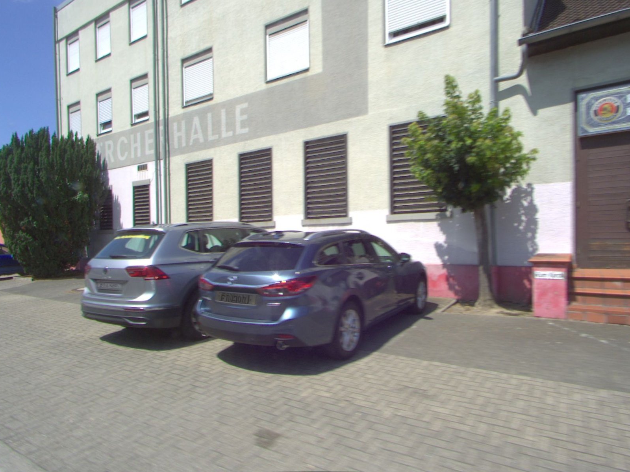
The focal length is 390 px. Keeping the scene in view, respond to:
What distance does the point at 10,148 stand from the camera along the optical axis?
13580 mm

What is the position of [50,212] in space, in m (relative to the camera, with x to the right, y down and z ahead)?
(-9.39, -0.79, 13.78)

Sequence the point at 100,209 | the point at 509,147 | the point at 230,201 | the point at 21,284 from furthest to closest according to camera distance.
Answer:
the point at 100,209
the point at 21,284
the point at 230,201
the point at 509,147

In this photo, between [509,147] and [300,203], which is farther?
[300,203]

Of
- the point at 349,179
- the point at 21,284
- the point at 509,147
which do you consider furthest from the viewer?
the point at 21,284

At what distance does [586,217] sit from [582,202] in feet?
0.90

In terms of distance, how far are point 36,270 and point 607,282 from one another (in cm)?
1661

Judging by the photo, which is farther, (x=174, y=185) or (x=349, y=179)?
(x=174, y=185)

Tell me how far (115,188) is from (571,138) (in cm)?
1498

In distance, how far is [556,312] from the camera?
5.90 m

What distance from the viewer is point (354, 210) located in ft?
31.5

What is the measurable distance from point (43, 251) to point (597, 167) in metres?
16.3

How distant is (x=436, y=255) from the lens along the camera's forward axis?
8522 millimetres

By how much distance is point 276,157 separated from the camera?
35.9ft

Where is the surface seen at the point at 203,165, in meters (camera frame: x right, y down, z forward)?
(-3.66, -2.22, 12.71)

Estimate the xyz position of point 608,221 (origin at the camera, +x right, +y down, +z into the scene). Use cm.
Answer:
(526, -25, 691)

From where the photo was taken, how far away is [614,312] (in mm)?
5493

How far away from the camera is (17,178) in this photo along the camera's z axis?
505 inches

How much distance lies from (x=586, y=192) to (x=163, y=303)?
24.4 feet

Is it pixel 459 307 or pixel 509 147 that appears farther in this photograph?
pixel 459 307

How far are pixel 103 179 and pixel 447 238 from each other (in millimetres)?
13873

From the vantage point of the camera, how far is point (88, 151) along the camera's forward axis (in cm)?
1522

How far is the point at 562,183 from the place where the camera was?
23.7 feet
